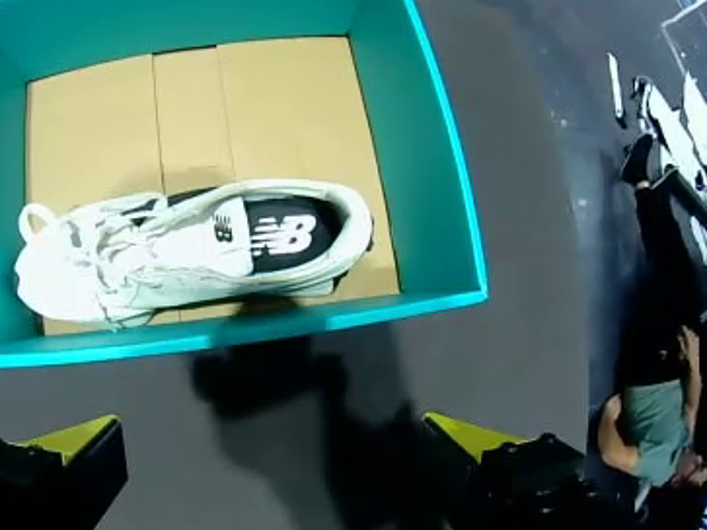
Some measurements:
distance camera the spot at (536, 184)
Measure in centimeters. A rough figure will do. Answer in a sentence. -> The z-distance from the camera to the spot at (536, 184) is 48 centimeters.
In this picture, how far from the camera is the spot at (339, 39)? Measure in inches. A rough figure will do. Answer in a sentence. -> The range from the camera to the spot at (339, 39) is 16 inches.
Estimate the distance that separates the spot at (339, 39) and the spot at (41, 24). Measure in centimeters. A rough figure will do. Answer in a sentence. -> From the spot at (339, 39) to the spot at (41, 24) it is 31 centimeters.
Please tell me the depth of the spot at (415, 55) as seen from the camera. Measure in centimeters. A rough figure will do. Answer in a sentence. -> The spot at (415, 55) is at a depth of 30 centimeters.
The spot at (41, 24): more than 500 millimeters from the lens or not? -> no
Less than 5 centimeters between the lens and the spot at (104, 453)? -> no
